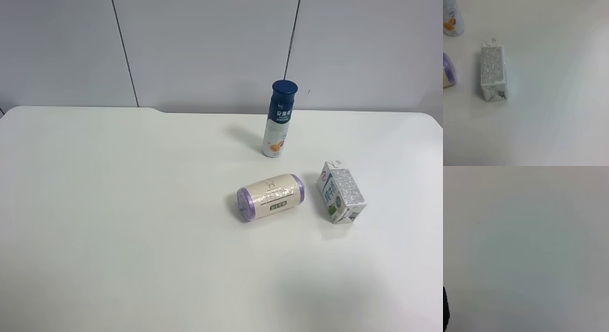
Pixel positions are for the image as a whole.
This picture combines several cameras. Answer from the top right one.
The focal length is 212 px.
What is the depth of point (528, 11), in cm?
56.2
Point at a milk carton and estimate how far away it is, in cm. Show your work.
Pixel: (493, 72)
Edge pixels: (480, 70), (505, 68)
Span in pixels = sqrt((505 - 480)^2 + (70 - 68)^2) = 25 px
Real span: about 4.2 cm
Distance = focal length * real span / span in pixels = 212 * 4.2 / 25 = 35.6 cm
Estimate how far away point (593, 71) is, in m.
0.465
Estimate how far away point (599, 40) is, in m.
0.517
